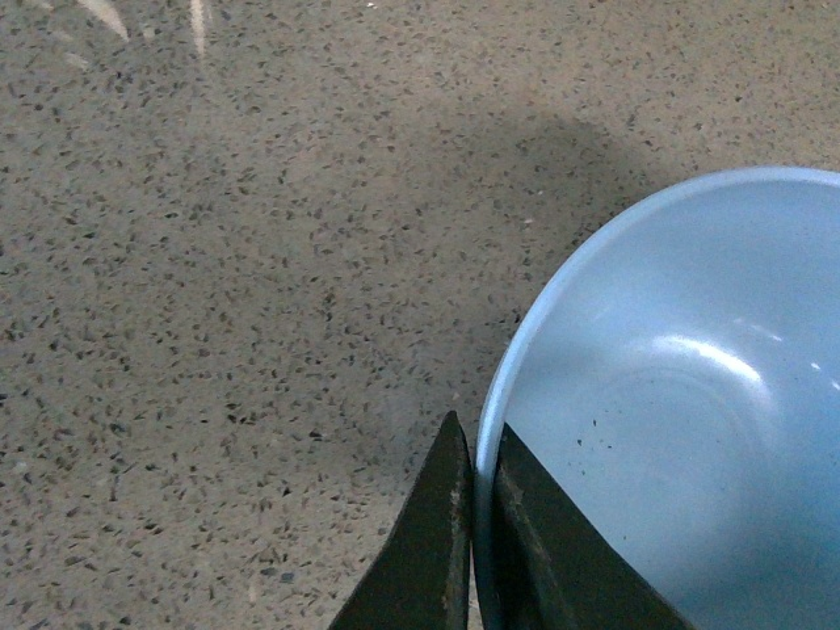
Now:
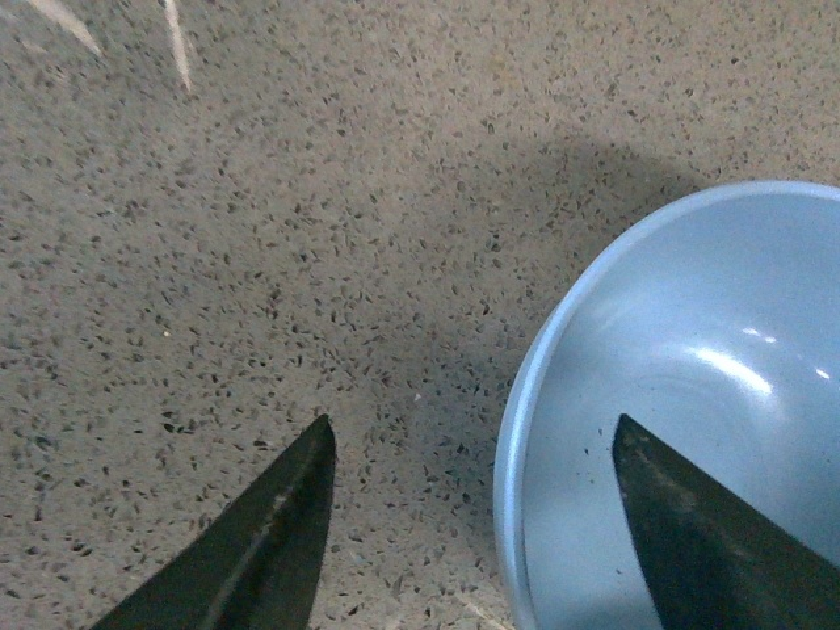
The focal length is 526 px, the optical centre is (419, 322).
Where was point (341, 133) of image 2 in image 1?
[390, 149]
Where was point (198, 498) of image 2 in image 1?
[259, 483]
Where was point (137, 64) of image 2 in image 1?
[201, 74]
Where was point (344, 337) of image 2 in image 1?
[392, 340]
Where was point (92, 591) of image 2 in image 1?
[163, 566]
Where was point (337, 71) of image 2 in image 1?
[387, 90]
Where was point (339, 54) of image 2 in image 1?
[388, 74]
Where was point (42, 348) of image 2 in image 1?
[115, 341]
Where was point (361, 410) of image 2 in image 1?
[406, 406]
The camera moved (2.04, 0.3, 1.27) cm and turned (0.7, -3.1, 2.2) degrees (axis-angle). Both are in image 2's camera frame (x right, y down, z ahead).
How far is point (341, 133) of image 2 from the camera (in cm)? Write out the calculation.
In image 1: (390, 149)
Lens distortion: small
With the camera's turn undone = (390, 149) rotated by (-0.7, 3.1, -2.2) degrees = (412, 157)
Disparity in x = 412 - 341 = 71 px
Pixels from centre = 412 - 419 = -7 px
Depth = (focal length * move right - pixels from centre * move ahead) / disparity = (526 * 2.04 - (-7) * 1.27) / 71 = (1073.04 - (-8.89)) / 71 = 1081.93 / 71 = 15.2 cm
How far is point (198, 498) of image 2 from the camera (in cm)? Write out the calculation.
In image 1: (259, 483)
Lens distortion: small
With the camera's turn undone = (259, 483) rotated by (-0.7, 3.1, -2.2) degrees = (295, 493)
Disparity in x = 295 - 198 = 97 px
Pixels from centre = 295 - 419 = -124 px
Depth = (focal length * move right - pixels from centre * move ahead) / disparity = (526 * 2.04 - (-124) * 1.27) / 97 = (1073.04 - (-157.48)) / 97 = 1230.52 / 97 = 12.7 cm
